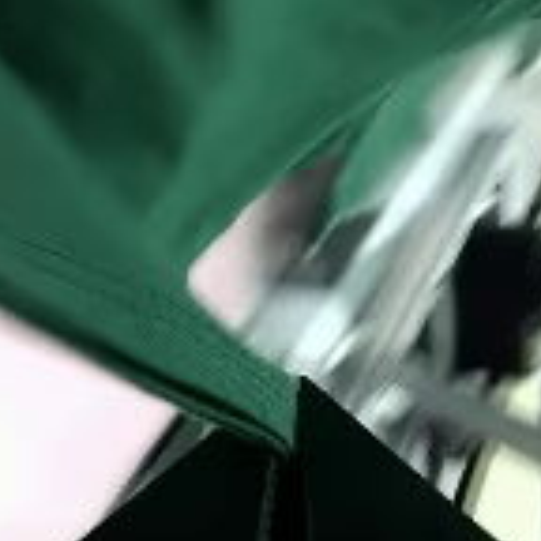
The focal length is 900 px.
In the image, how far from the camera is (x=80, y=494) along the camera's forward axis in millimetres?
432

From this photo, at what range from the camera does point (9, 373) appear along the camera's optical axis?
0.37 meters

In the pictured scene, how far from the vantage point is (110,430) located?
446mm

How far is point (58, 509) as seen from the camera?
1.367 ft

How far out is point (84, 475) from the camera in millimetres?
433

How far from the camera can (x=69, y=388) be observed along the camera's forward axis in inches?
16.06

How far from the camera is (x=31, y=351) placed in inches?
14.98

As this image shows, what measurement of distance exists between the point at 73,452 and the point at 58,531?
37 mm

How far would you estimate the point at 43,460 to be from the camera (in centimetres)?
40.1

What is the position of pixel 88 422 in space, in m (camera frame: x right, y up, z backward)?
(-0.086, -0.072, -0.427)

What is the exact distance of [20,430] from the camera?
38.3cm

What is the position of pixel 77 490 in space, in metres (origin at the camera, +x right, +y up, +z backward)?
(-0.092, -0.104, -0.429)

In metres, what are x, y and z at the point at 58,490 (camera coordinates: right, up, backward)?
(-0.097, -0.101, -0.414)
